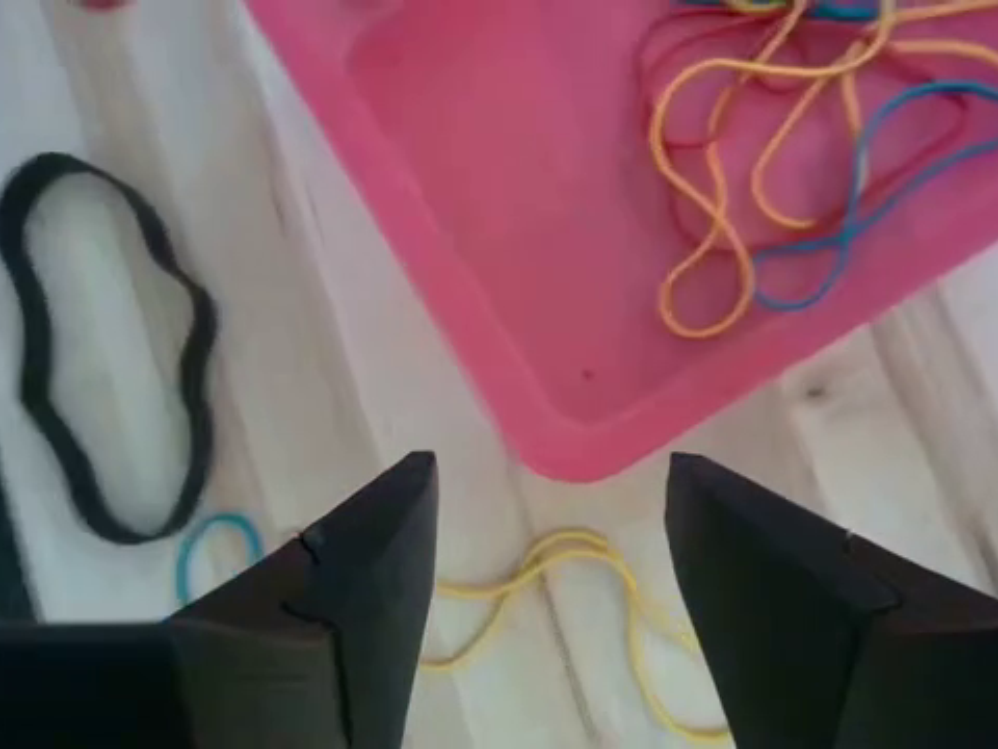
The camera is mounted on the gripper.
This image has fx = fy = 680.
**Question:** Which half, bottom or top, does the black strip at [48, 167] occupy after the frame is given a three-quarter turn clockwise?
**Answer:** Bottom

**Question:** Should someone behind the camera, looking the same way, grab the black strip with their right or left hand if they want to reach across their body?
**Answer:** Right

